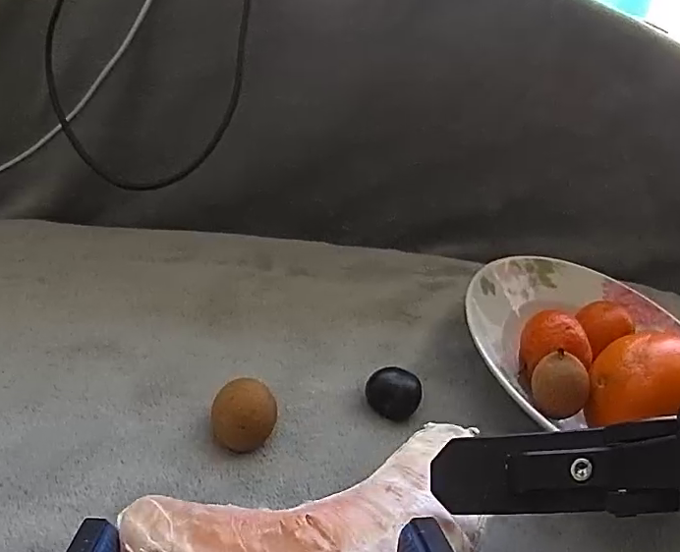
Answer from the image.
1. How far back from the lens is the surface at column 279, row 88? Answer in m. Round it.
0.33
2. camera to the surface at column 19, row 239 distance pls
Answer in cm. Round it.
29
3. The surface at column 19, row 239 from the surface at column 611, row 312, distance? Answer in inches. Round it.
13
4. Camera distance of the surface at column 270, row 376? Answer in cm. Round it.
25
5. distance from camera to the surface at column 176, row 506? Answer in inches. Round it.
4
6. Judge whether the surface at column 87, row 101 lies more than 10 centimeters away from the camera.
yes
